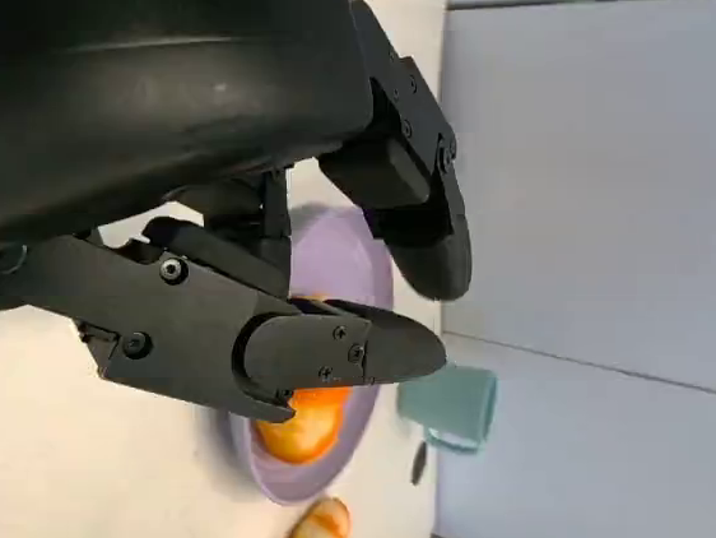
What depth does the camera see the plate located at (354, 269) at, in mm? Roughly is fine. 396 millimeters
depth from camera for point (237, 482)
(Unit: mm) Roughly is fine. 314 millimeters
Estimate depth: point (635, 167). (Unit: mm) Roughly is fine. 487 millimeters
